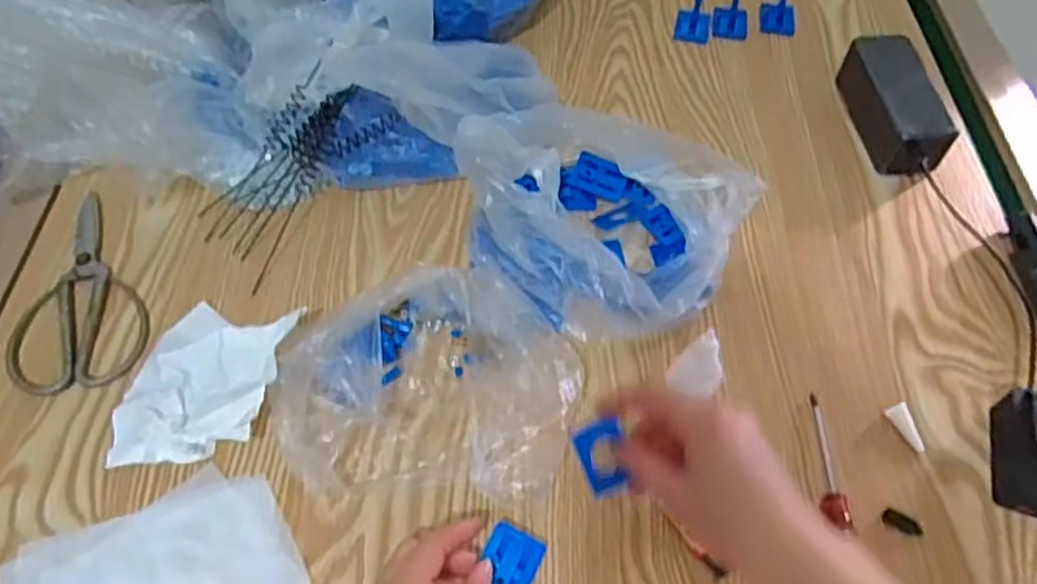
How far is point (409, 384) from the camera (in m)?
0.468
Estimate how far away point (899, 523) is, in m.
0.474
